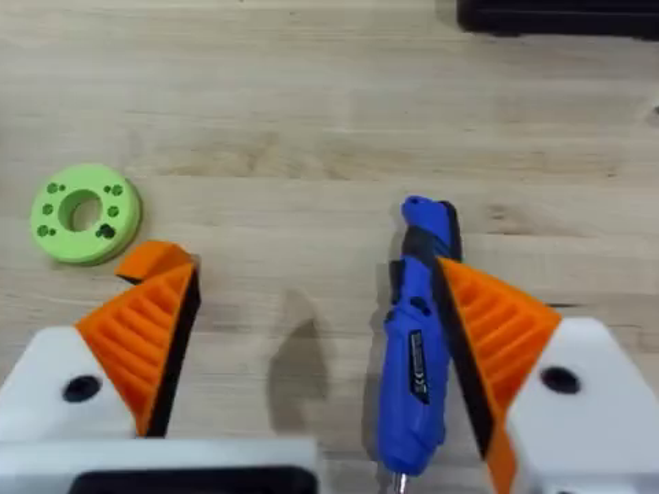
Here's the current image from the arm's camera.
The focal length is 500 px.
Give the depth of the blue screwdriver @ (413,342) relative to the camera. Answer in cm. 36.1
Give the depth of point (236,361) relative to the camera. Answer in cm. 40.0
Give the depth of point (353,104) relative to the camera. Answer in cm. 46.1
